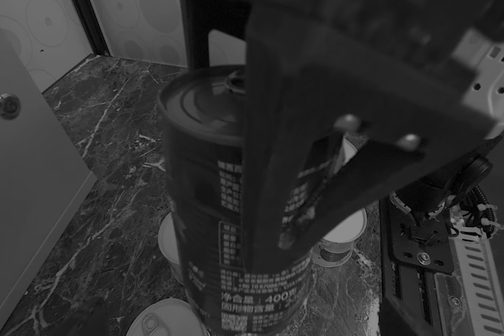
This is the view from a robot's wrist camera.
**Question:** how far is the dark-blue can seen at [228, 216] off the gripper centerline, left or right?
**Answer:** left 0.4 centimetres

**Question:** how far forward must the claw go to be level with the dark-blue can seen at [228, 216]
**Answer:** approx. 1.5 centimetres

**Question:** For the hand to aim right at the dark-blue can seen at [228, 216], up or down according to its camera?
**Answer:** up

